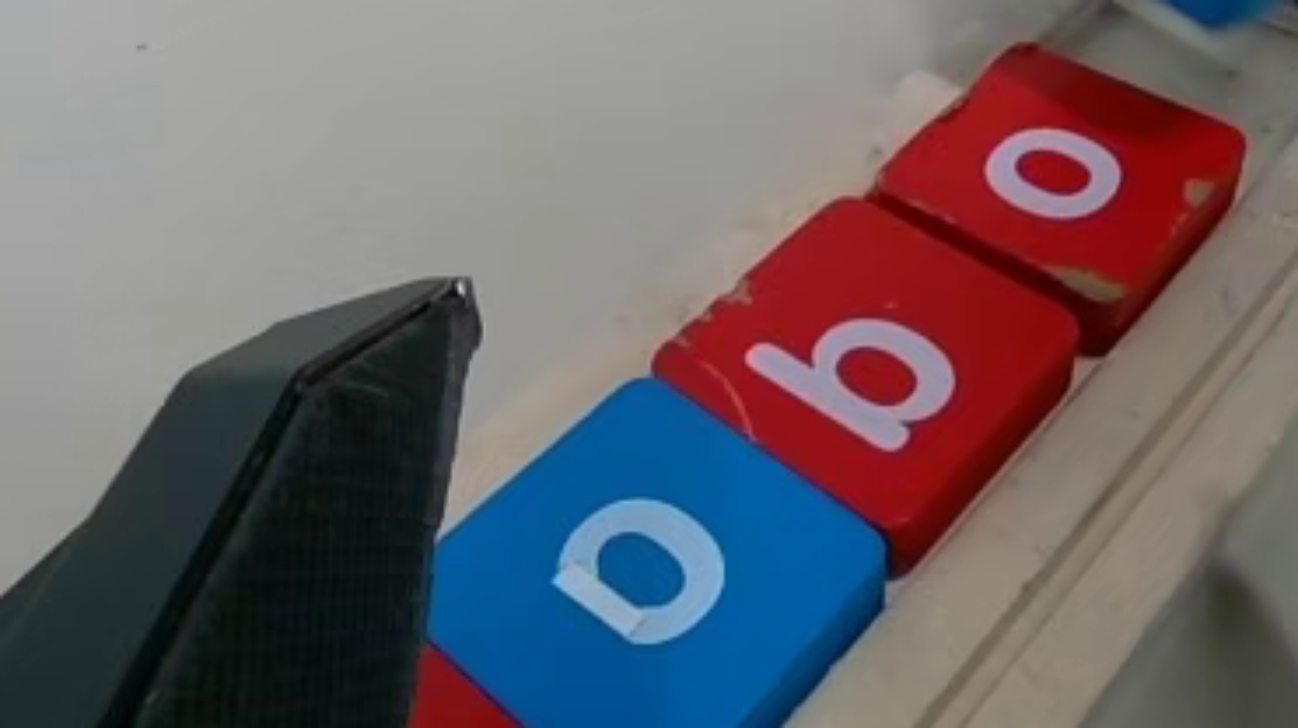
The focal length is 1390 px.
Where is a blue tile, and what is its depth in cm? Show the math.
Position in the image: (652, 589)
Opposite edges: (526, 726), (783, 469)
Size in pixels = √((783 − 526)² + (726 − 469)²) = 363 px
Physical size ≈ 3.0 cm
Depth = focal length × physical size ÷ size in pixels = 1390 × 3.0 ÷ 363 = 11.5 cm
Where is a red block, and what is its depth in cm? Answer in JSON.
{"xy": [886, 362], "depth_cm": 13.0}
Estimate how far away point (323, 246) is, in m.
0.157
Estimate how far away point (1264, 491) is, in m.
0.131
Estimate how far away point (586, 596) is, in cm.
11.3
